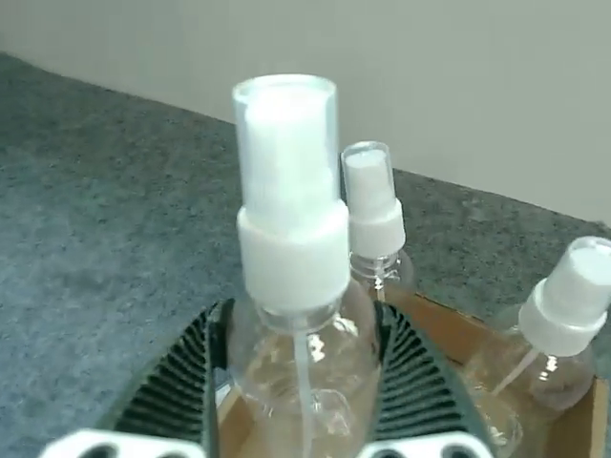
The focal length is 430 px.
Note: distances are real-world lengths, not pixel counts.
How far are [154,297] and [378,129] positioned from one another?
21.0cm

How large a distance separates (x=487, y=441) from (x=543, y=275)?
0.246 m

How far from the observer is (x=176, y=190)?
1.159 ft

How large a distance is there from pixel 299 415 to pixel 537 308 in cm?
8.6

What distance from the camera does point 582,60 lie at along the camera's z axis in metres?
0.248

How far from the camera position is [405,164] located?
14.16 inches

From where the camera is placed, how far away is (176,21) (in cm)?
36.2

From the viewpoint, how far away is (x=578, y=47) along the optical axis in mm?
244

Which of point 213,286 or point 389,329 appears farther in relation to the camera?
point 213,286

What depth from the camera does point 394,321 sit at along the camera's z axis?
10.8 cm

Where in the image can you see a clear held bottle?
[291, 363]

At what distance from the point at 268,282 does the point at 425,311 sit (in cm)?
17.3

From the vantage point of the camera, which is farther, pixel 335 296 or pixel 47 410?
pixel 47 410

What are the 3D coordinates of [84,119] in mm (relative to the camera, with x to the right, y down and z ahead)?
(-227, -108, 424)

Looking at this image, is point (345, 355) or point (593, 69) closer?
point (345, 355)

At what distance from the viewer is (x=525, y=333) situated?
15.2 cm

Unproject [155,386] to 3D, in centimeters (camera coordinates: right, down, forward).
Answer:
(-3.1, 3.0, 8.3)

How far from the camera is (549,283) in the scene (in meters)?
0.136
